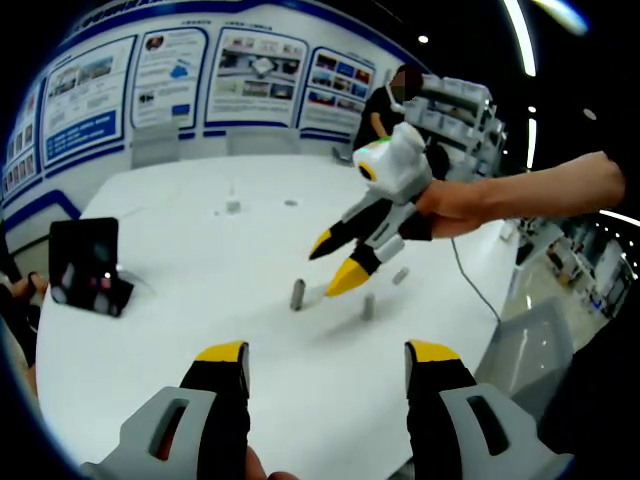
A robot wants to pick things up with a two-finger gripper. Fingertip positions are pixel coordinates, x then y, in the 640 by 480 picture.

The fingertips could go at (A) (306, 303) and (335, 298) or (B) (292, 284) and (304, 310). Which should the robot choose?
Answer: B

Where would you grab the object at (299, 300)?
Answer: [[278, 301], [316, 292]]

